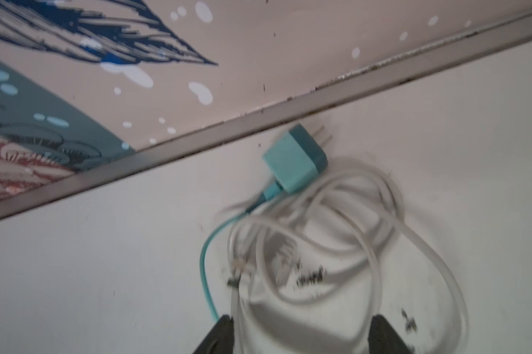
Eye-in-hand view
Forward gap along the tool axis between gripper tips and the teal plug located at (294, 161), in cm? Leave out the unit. 13.4
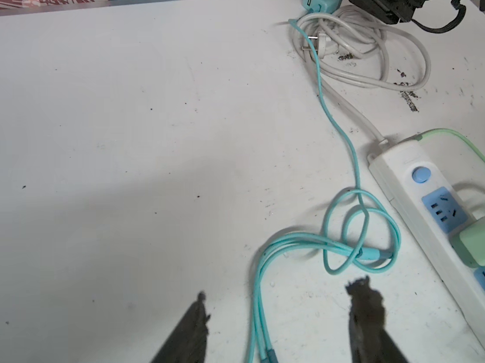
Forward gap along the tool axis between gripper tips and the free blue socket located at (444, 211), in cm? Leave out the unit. 15.1
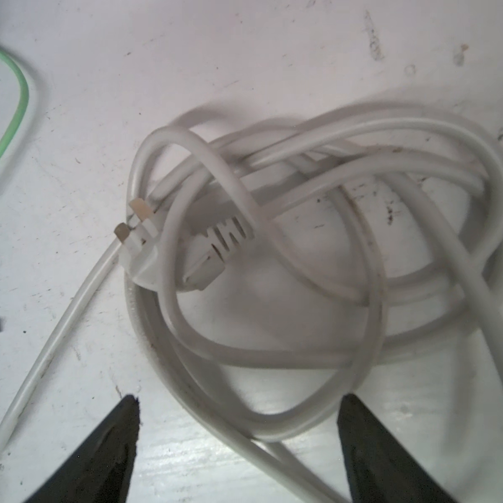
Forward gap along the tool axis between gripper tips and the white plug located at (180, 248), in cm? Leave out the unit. 3.7
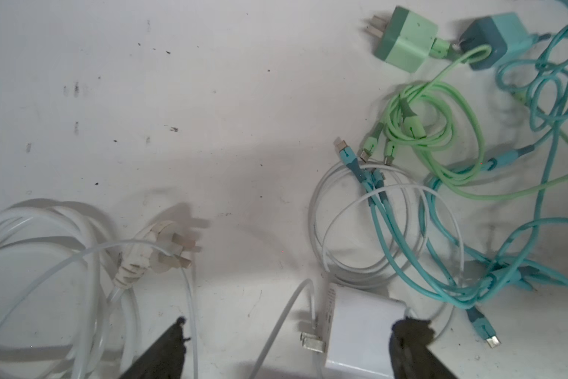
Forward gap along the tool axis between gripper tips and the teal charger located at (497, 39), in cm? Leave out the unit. 20.5
